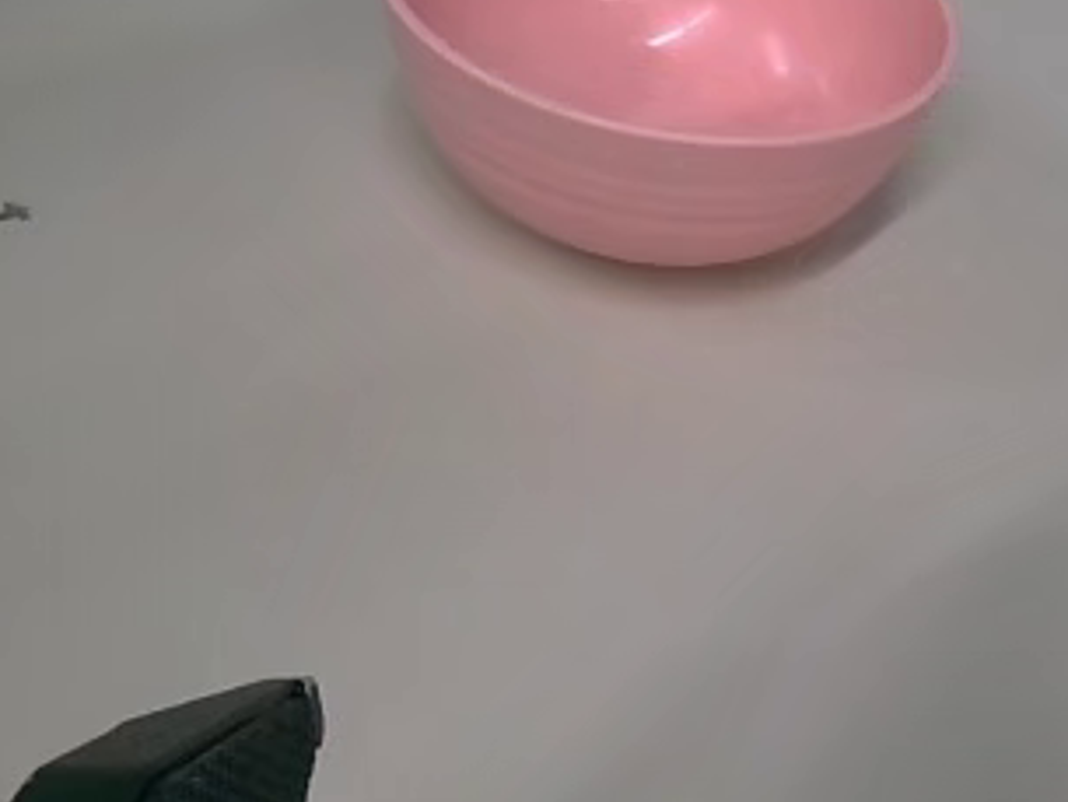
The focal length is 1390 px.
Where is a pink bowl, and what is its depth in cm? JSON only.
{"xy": [663, 47], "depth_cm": 36.0}
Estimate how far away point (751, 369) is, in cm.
31.6
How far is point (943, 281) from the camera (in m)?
0.350
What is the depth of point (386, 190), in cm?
33.3
